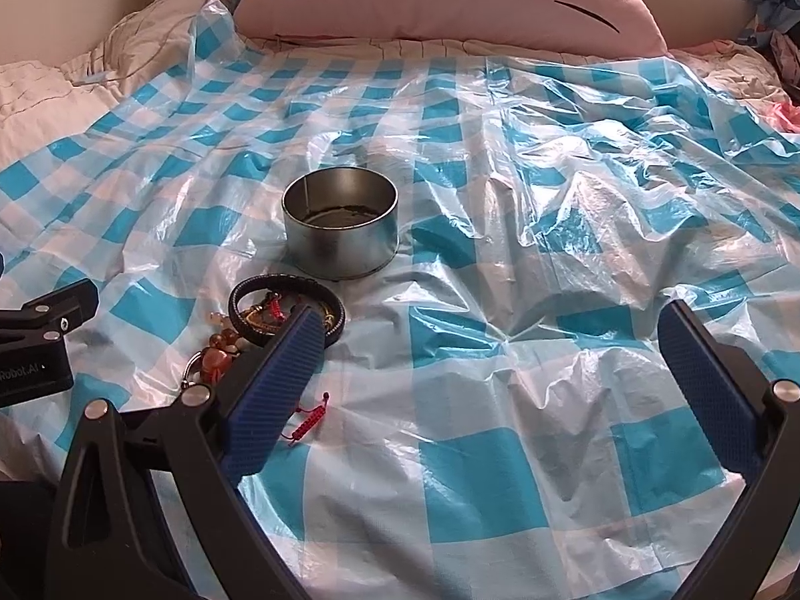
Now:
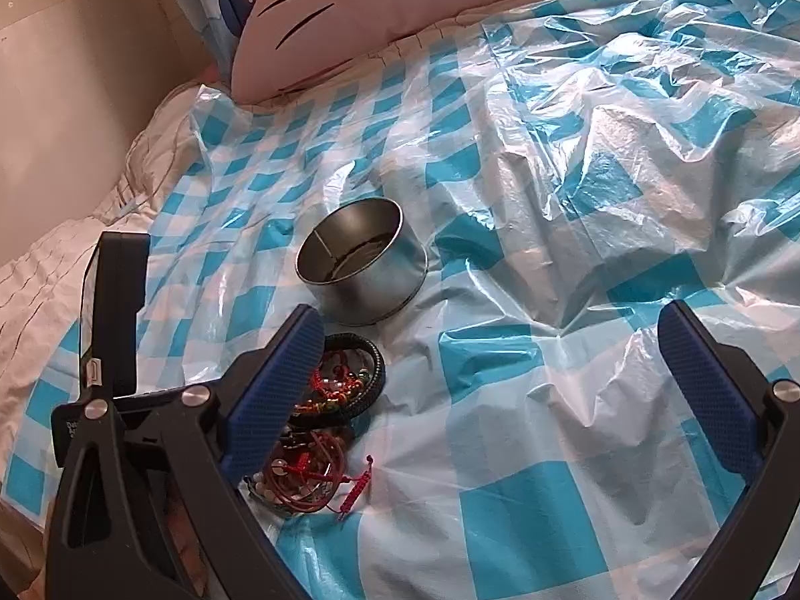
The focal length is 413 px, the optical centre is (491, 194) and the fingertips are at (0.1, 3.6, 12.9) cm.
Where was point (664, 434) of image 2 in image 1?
[596, 432]
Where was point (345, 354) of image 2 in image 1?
[302, 299]
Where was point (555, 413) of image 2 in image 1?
[513, 394]
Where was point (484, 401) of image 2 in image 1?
[452, 370]
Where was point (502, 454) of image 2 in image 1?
[467, 416]
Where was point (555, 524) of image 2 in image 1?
[508, 482]
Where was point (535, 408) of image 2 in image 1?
[498, 385]
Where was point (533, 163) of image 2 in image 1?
[517, 196]
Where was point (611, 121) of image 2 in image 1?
[588, 187]
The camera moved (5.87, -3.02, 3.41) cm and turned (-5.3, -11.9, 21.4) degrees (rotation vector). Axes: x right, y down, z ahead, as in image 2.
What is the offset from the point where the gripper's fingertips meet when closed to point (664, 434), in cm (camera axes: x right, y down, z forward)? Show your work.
Same point in image 1: (596, 432)
Lens distortion: too large to triangulate
Depth ≈ 14.2 cm
Right of the camera ≈ 7.3 cm
Down from the camera ≈ 10.2 cm
From the fingertips = (right, down, depth) - fingertips = (7.3, 10.2, 14.2) - (0.1, 3.6, 12.9) = (7.2, 6.6, 1.3) cm
Would the fingertips close on that exact spot? no
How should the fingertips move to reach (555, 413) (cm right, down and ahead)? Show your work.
Same point in image 1: (513, 394)
Lens distortion: large, but it has little effect on this depth
Without the rotation = (513, 394) rotated by (5.3, 11.9, -21.4) degrees = (663, 320)
Parallax in x = 663 - 555 = 108 px
Pixels from centre = 663 - 491 = 172 px
Depth = (focal length × move right - pixels from centre × move ahead) / parallax = (413 × 5.87 - 172 × 3.41) / 108 = (2424.31 - 586.52) / 108 = 1837.79 / 108 = 17.0 cm
Right of the camera ≈ 3.0 cm
Down from the camera ≈ 10.2 cm
From the fingertips = (right, down, depth) - fingertips = (3.0, 10.2, 17.0) - (0.1, 3.6, 12.9) = (2.9, 6.6, 4.1) cm
Would the fingertips close on that exact spot? no
